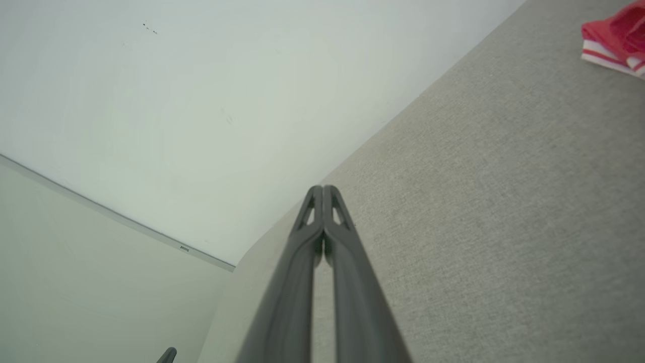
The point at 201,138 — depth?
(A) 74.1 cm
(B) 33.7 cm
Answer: A
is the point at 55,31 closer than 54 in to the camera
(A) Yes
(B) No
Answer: A
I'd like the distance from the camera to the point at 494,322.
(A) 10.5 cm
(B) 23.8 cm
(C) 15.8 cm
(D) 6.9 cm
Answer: C
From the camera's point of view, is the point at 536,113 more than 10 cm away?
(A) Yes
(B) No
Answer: A
